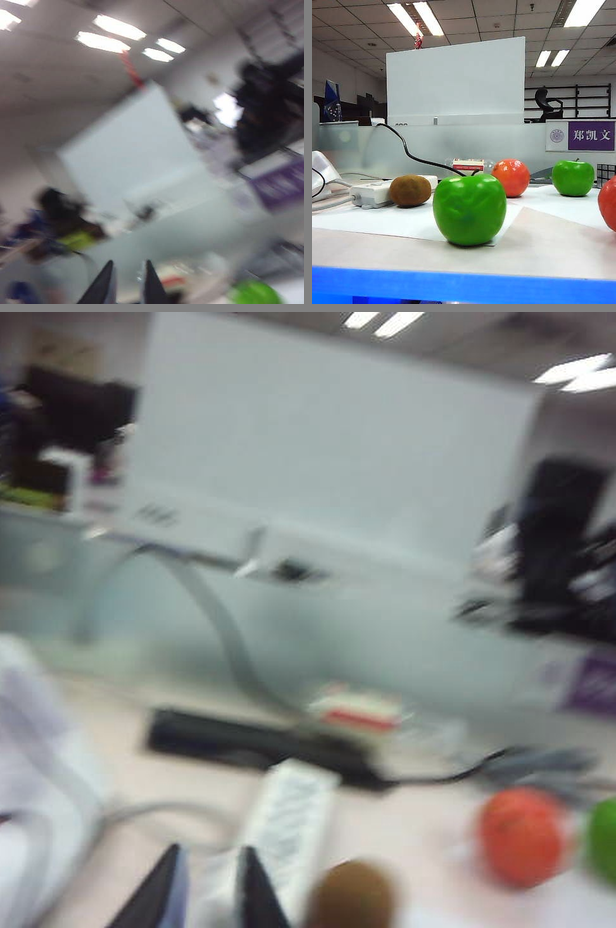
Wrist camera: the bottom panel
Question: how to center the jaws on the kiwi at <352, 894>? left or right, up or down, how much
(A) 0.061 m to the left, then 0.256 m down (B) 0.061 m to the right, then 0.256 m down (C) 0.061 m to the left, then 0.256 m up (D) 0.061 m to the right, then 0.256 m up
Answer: B

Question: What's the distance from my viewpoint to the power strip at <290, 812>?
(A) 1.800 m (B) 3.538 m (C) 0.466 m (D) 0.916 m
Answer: C

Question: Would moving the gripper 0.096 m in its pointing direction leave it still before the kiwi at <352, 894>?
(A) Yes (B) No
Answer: A

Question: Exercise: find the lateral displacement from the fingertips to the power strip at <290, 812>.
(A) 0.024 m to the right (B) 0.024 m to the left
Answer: A

